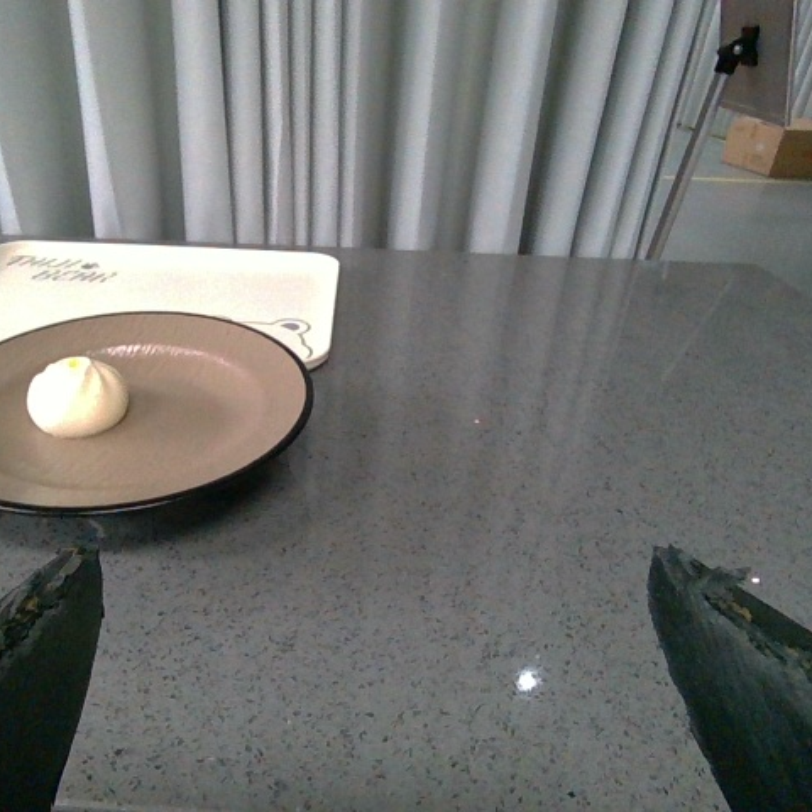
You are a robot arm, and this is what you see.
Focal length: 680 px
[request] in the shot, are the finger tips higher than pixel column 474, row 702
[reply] yes
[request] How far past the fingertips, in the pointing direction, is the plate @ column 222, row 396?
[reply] 30.1 cm
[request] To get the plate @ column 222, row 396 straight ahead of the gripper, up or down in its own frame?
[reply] down
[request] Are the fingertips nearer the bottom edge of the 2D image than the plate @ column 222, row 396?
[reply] yes
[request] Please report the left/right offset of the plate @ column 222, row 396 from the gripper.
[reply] left: 6.3 cm
